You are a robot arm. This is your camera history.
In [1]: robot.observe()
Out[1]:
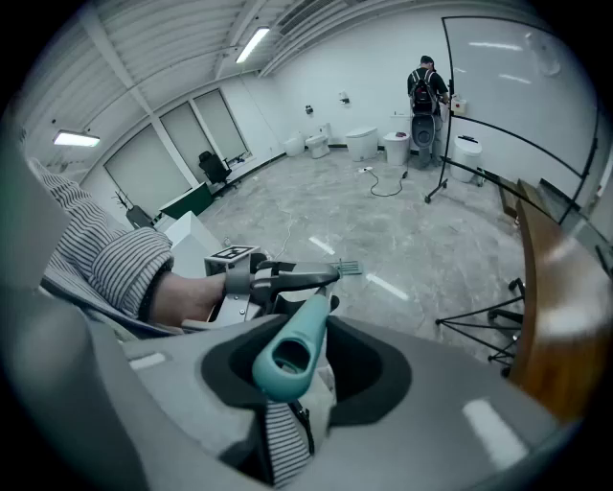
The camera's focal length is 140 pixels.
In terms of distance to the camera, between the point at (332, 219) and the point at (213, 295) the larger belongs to the point at (332, 219).
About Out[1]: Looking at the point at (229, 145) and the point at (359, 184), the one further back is the point at (229, 145).
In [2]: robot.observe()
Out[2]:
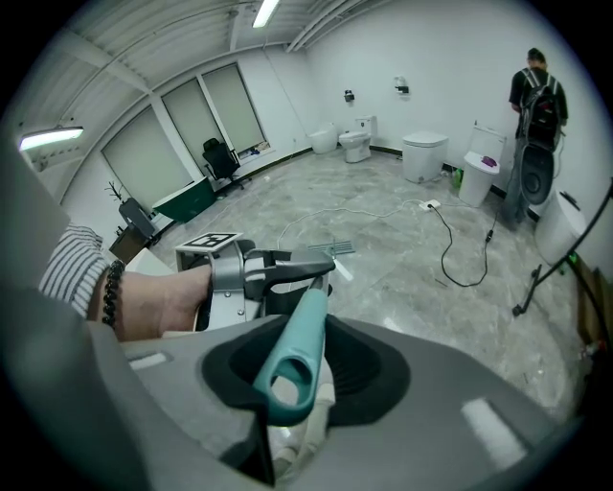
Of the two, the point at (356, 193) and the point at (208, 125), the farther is the point at (208, 125).
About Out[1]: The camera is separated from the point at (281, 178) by 8.7 ft.
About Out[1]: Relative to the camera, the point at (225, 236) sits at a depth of 5.9 ft.
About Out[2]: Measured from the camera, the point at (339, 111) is 7.8 ft away.
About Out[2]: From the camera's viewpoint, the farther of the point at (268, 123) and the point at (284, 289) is the point at (268, 123).
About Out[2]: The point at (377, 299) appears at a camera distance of 2.4 ft.
